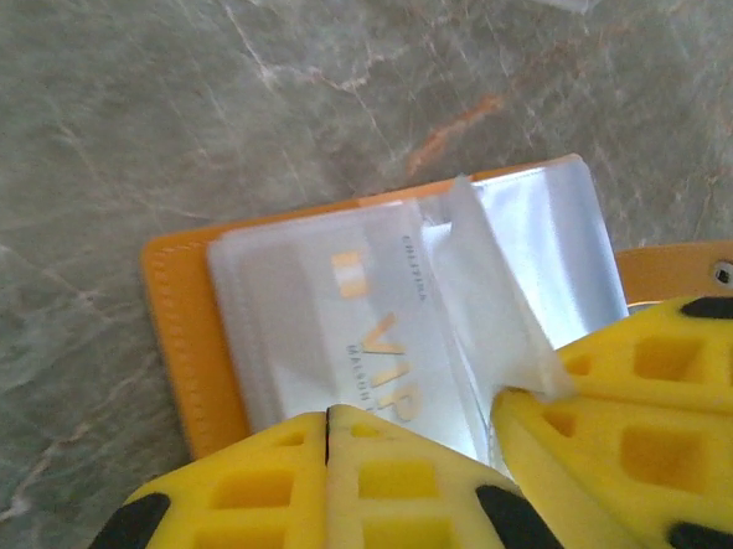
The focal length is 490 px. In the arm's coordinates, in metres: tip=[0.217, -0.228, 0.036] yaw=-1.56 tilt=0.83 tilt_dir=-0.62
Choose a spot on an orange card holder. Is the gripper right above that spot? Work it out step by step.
Orange card holder: at (181, 338)
Where the gripper would land: (277, 416)
Error right in the image ≈ -0.024 m
Error up in the image ≈ 0.018 m
Image right, in the arm's axes = (cos(yaw), sin(yaw)) = (cos(-1.56), sin(-1.56)) = (0.011, -1.000)
Image up, in the arm's axes = (-sin(yaw), cos(yaw)) = (1.000, 0.011)
Move = error right × image right + error up × image up = -0.024 × (0.011, -1.000) + 0.018 × (1.000, 0.011) = (0.018, 0.024) m
Goal = tip + move = (0.217, -0.228) + (0.018, 0.024) = (0.235, -0.204) m
Distance to move = √(0.018² + 0.024²) = 0.030 m
Lined up (within 0.02 m)? 0.030 ≥ 0.02, so no
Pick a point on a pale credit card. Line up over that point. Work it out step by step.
Pale credit card: at (373, 338)
Where the gripper would land: (277, 416)
Error right in the image ≈ 0.020 m
Error up in the image ≈ 0.018 m
Image right, in the arm's axes = (cos(yaw), sin(yaw)) = (cos(-1.56), sin(-1.56)) = (0.011, -1.000)
Image up, in the arm's axes = (-sin(yaw), cos(yaw)) = (1.000, 0.011)
Move = error right × image right + error up × image up = 0.020 × (0.011, -1.000) + 0.018 × (1.000, 0.011) = (0.018, -0.020) m
Goal = tip + move = (0.217, -0.228) + (0.018, -0.020) = (0.235, -0.248) m
Distance to move = √(0.018² + (-0.020)²) = 0.027 m
Lined up before the move (within 0.02 m)? 0.027 ≥ 0.02, so no
